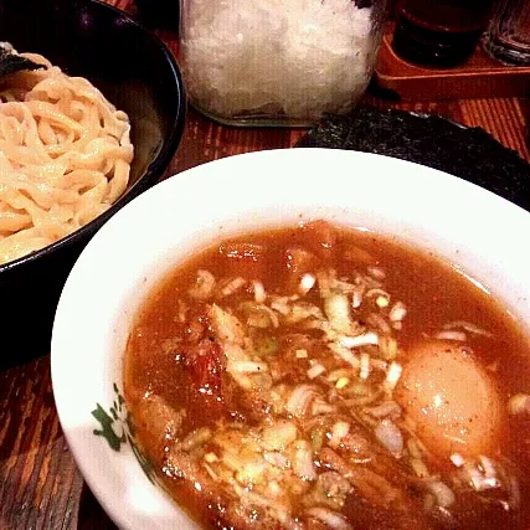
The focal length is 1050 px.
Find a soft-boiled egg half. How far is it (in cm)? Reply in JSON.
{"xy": [449, 400], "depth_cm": 40.3}
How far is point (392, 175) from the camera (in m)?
0.453
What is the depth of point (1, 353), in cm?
49.7
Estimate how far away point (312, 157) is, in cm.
46.2
